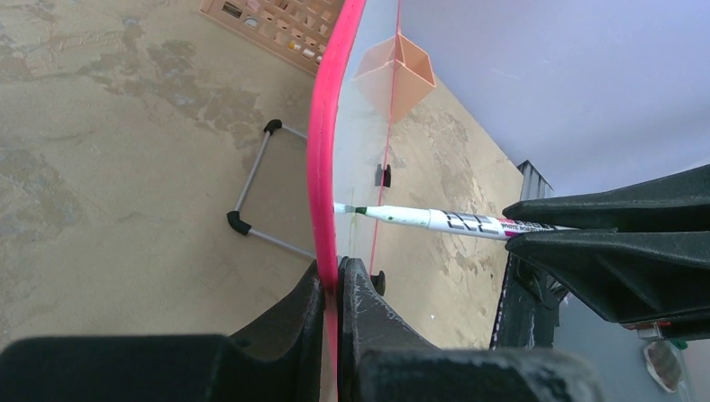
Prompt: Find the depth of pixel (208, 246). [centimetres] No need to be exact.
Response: 33 centimetres

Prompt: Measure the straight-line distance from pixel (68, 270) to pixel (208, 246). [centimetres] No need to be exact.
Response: 10 centimetres

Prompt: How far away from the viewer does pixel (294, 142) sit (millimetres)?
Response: 461 millimetres

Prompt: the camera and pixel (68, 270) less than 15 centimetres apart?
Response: no

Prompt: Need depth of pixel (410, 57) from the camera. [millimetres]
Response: 625 millimetres

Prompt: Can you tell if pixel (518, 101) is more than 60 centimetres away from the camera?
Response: yes

